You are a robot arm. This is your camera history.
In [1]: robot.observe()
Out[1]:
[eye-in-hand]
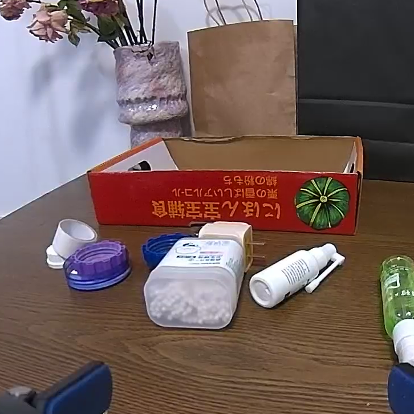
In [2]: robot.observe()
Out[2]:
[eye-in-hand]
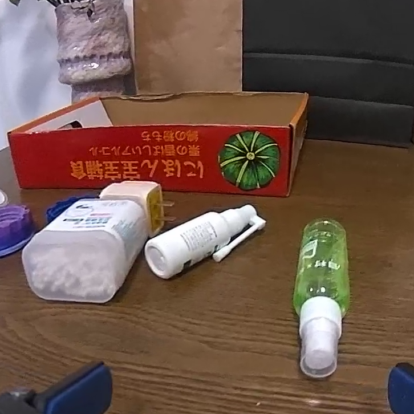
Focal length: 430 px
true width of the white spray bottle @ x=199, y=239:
3.0 centimeters.
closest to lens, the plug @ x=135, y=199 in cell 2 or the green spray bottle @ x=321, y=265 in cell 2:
The green spray bottle.
